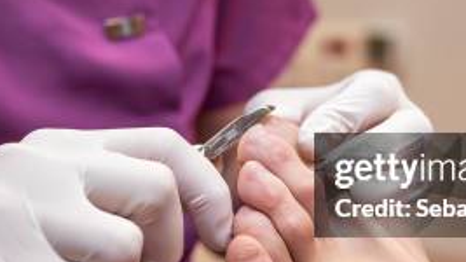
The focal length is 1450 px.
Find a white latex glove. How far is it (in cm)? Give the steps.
Location: (346, 107)
Opposite edges: (246, 107), (421, 109)
Apparent size = sqrt((421 - 246)**2 + (109 - 107)**2) = 175 px
Real size ~ 6.8 cm
Depth = focal length * real size / apparent size = 1450 * 6.8 / 175 = 56.3 cm
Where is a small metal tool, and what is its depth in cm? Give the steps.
Location: (231, 133)
Opposite edges: (203, 154), (273, 107)
Apparent size = sqrt((273 - 203)**2 + (154 - 107)**2) = 84 px
Real size ~ 3.1 cm
Depth = focal length * real size / apparent size = 1450 * 3.1 / 84 = 53.5 cm
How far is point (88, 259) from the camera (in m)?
0.475
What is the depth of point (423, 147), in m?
0.490
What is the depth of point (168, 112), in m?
0.595
